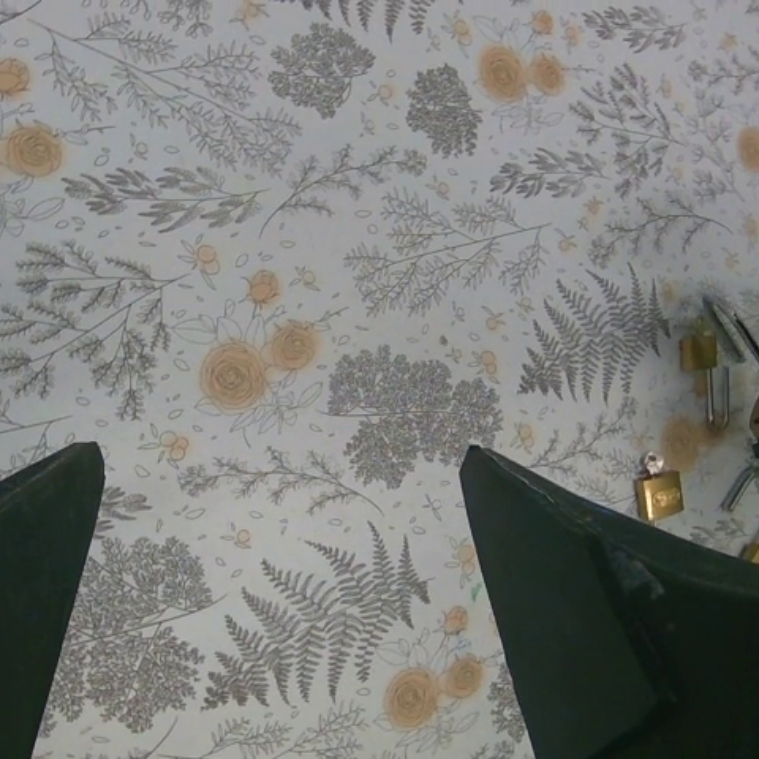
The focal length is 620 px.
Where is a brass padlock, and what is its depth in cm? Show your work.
Position in the image: (657, 489)
Opposite edges: (654, 452), (662, 519)
Span in the image = √((662 − 654)² + (519 − 452)²) = 67 px
Actual span ≈ 5.1 cm
Depth = focal length × actual span ÷ span in the image = 620 × 5.1 ÷ 67 = 47.2 cm
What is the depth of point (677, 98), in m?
0.491
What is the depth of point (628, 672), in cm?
7.8
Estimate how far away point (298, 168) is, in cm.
37.6
